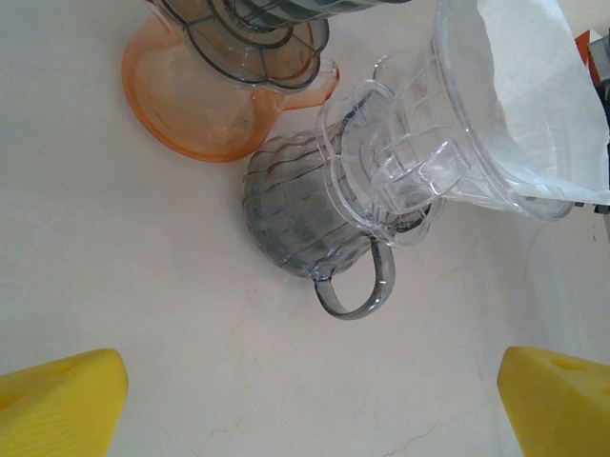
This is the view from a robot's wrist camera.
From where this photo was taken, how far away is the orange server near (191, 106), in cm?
About 25.6 centimeters.
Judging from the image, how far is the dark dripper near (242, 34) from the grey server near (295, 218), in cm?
That's roughly 10.0 centimeters.
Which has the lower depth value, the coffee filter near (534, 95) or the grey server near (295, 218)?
The coffee filter, by the look of it.
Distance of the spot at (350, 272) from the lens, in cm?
I'd estimate 30.5 centimeters.
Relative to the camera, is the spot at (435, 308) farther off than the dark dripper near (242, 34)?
Yes
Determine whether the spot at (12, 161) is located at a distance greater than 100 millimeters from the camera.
Yes
